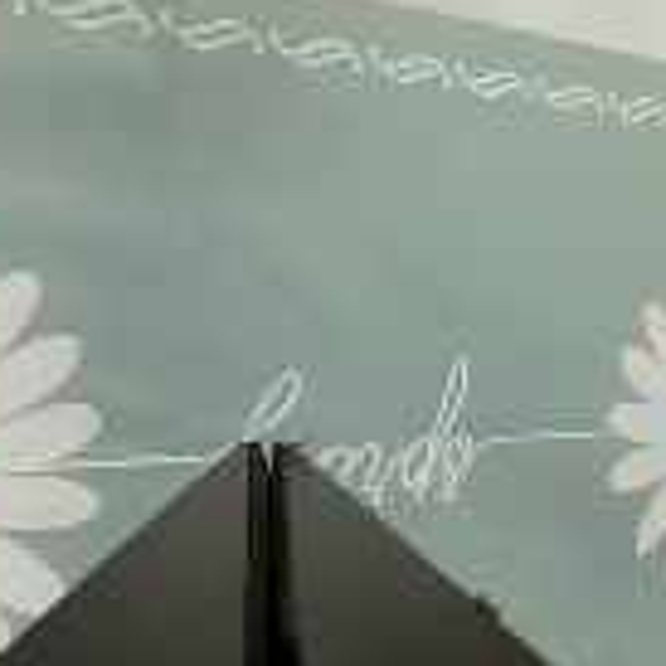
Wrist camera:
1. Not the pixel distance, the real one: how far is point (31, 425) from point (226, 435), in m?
~0.056 metres
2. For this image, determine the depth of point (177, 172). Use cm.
~30.7 centimetres
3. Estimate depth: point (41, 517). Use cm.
~28.5 centimetres
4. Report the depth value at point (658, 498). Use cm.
~42.5 centimetres
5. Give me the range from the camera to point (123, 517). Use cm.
~29.9 centimetres
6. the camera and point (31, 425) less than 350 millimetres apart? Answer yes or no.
yes
